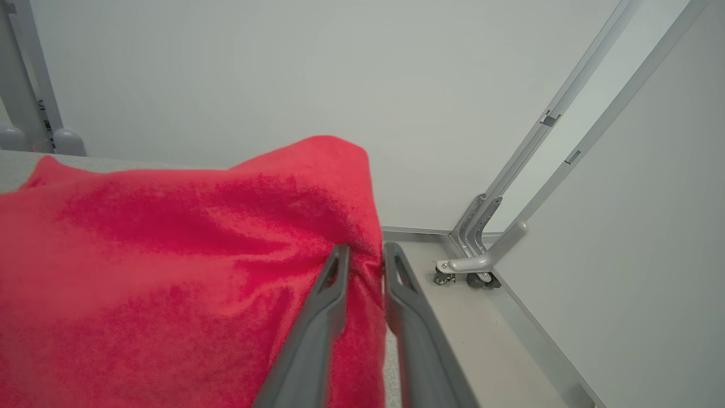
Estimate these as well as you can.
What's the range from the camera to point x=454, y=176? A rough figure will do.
77 centimeters.

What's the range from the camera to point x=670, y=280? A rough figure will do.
45 centimeters.

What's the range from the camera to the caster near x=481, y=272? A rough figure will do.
81 centimeters.

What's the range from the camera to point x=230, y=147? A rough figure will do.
56 centimeters.

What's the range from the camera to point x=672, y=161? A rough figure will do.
46 centimeters.

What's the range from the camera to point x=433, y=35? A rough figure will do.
52 centimeters.

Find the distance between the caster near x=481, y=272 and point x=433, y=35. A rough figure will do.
roughly 61 centimeters

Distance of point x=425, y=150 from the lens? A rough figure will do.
68 centimeters from the camera.

